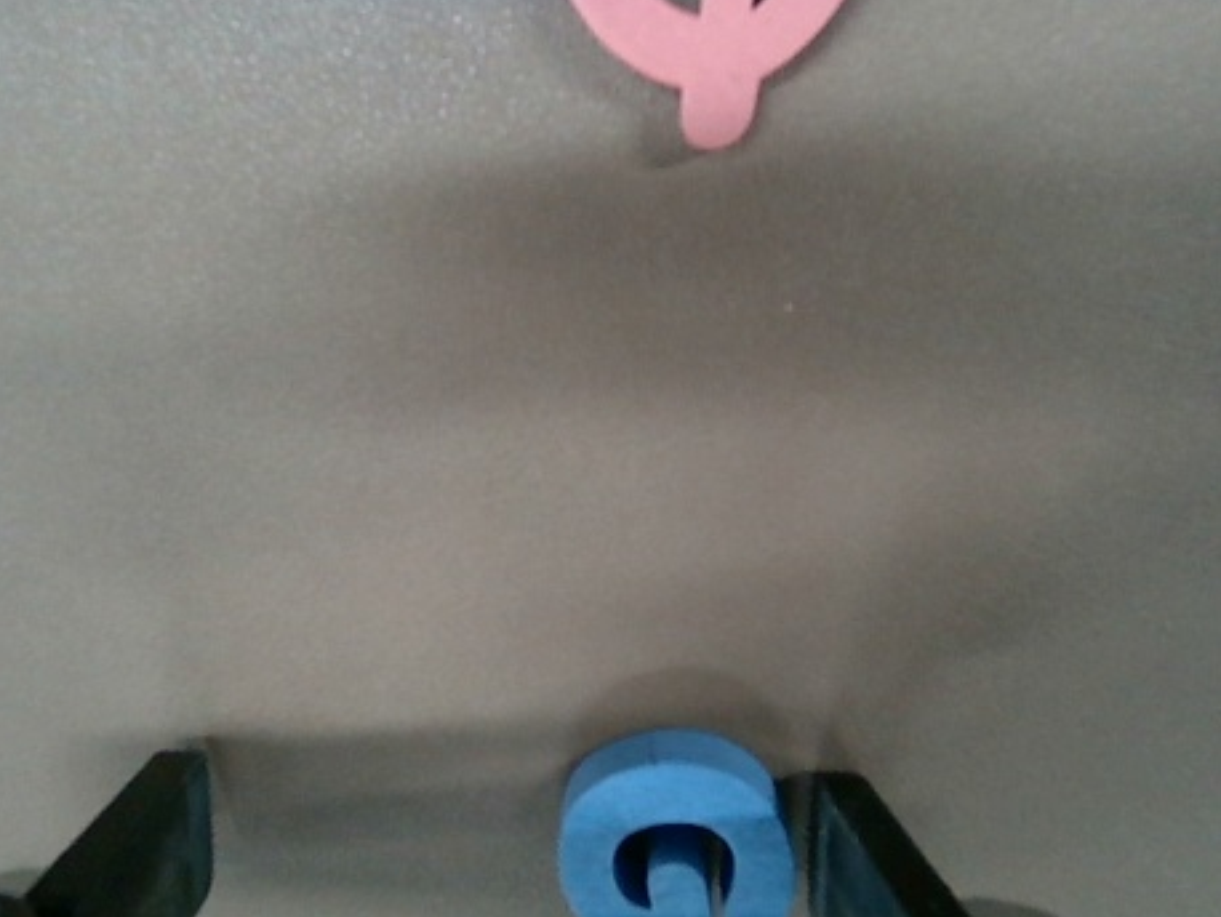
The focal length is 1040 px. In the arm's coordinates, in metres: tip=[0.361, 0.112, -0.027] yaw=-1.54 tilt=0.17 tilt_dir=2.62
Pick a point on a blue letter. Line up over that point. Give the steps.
Blue letter: at (678, 846)
Where the gripper would land: (514, 809)
Gap right in the picture ≈ 0.025 m
Gap up in the picture ≈ 0.010 m (as if seen from straight overhead; perspective puts the point's pixel below the landing spot)
Picture right, in the arm's axes = (cos(yaw), sin(yaw)) = (cos(-1.54), sin(-1.54)) = (0.031, -1.000)
Picture up, in the arm's axes = (-sin(yaw), cos(yaw)) = (1.000, 0.031)
Move = gap right × picture right + gap up × picture up = 0.025 × (0.031, -1.000) + 0.010 × (1.000, 0.031) = (0.011, -0.025) m
New position = tip + move = (0.361, 0.112) + (0.011, -0.025) = (0.372, 0.087) m
Length of the move = √(0.011² + (-0.025)²) = 0.027 m
Lined up already (within 0.02 m)? 0.027 ≥ 0.02, so no
